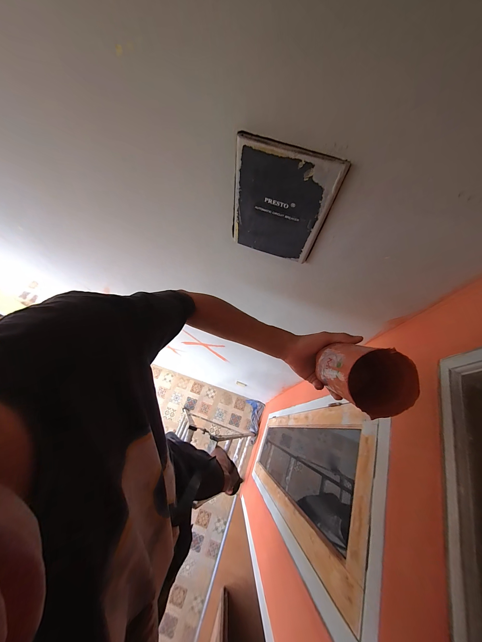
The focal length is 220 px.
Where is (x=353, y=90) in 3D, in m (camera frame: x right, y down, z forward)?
(0.132, -0.273, 0.264)

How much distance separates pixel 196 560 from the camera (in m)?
1.731

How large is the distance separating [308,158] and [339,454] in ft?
7.316

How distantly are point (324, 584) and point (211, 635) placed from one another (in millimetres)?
1793

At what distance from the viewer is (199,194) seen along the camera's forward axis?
42.3 cm

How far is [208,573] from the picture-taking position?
1689 mm

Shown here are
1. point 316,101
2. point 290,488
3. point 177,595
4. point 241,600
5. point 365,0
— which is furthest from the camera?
point 177,595

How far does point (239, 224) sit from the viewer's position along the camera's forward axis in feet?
1.342

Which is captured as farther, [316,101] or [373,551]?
[373,551]

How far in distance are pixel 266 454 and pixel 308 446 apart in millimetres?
400

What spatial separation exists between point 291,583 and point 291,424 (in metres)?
0.638

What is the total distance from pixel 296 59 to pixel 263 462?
2204 mm

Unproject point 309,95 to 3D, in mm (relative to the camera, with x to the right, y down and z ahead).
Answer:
(83, -273, 271)

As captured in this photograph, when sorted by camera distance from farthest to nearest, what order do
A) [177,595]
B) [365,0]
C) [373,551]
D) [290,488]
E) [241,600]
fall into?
[177,595], [241,600], [290,488], [373,551], [365,0]

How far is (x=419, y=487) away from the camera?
353mm

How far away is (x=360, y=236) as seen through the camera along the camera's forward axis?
356 mm

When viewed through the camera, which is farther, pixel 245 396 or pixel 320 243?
pixel 245 396

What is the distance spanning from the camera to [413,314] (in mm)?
468

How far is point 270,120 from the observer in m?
0.297

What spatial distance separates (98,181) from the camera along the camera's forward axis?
1.235 feet

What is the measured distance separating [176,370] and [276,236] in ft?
6.628

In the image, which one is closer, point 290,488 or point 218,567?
point 290,488

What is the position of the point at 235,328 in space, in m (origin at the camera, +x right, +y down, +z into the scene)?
(-0.010, 0.014, 0.427)
